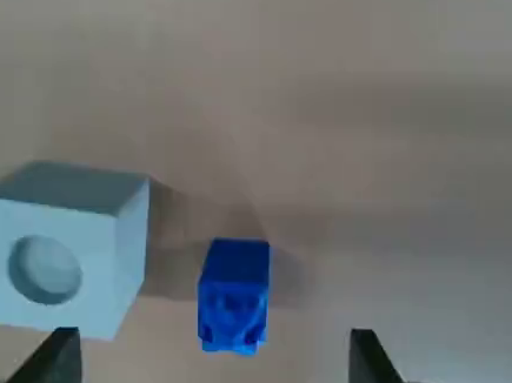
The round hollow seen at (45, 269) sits 7.3 inches from the gripper's fingertips.
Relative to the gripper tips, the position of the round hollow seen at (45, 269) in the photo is higher.
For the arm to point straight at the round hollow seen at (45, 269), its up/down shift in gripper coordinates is 0.8 inches down.
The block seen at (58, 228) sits 6.3 inches from the gripper's fingertips.
